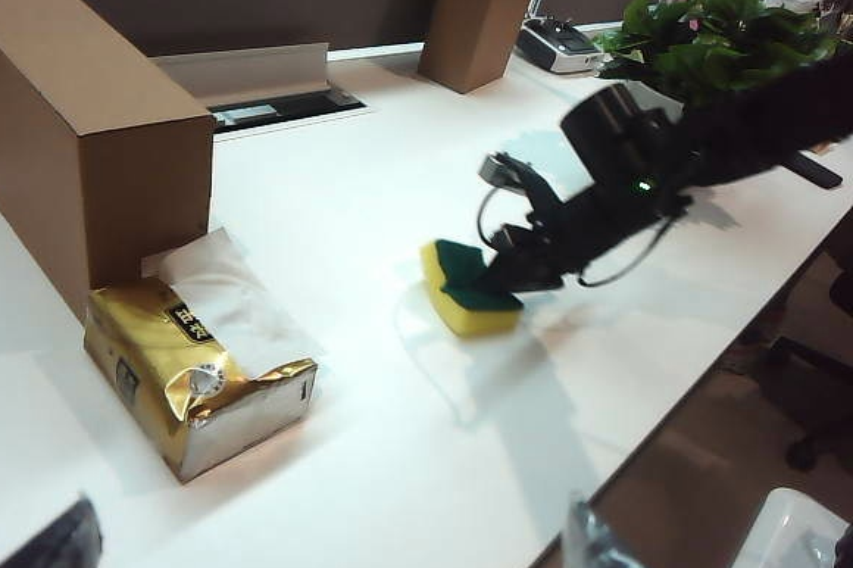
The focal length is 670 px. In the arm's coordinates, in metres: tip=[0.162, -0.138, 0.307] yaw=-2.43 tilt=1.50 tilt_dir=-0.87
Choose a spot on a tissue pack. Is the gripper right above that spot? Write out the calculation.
Tissue pack: at (197, 374)
Going straight down, the gripper lands: below the image
Error right in the image ≈ -0.079 m
Error up in the image ≈ 0.250 m
Image right, in the arm's axes = (cos(yaw), sin(yaw)) = (cos(-2.43), sin(-2.43)) = (-0.757, -0.653)
Image up, in the arm's axes = (-sin(yaw), cos(yaw)) = (0.653, -0.757)
Move = error right × image right + error up × image up = -0.079 × (-0.757, -0.653) + 0.250 × (0.653, -0.757) = (0.223, -0.138) m
New position = tip + move = (0.162, -0.138) + (0.223, -0.138) = (0.385, -0.276) m
Distance to move = √(0.223² + (-0.138)²) = 0.262 m
Lined up (within 0.02 m)? 0.262 ≥ 0.02, so no
